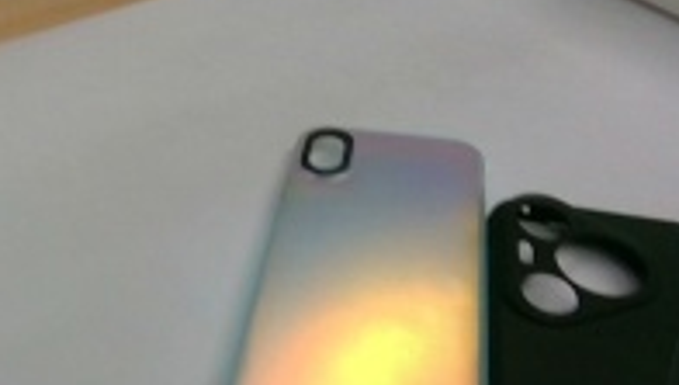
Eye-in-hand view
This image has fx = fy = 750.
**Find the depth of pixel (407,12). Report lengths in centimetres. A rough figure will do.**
approximately 42 centimetres

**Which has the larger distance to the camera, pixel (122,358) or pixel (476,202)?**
pixel (476,202)

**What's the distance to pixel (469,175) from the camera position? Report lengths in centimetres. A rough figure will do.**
approximately 30 centimetres

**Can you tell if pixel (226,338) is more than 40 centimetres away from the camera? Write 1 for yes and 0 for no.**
0

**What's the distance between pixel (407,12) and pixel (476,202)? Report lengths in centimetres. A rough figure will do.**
approximately 17 centimetres

